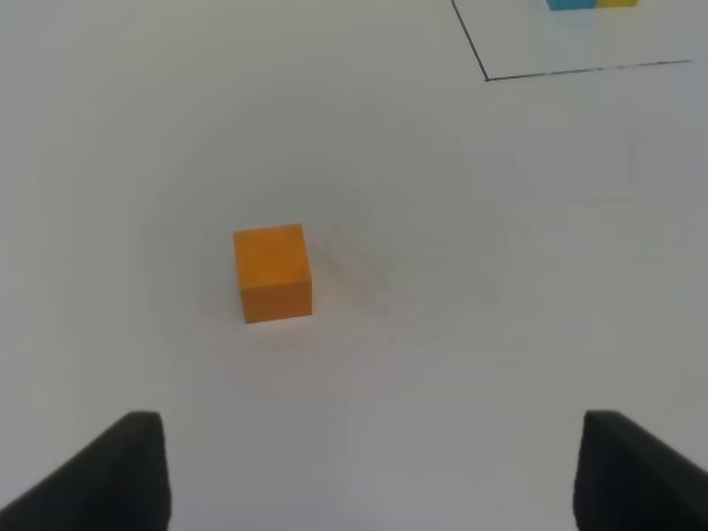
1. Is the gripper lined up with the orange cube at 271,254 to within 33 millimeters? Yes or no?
No.
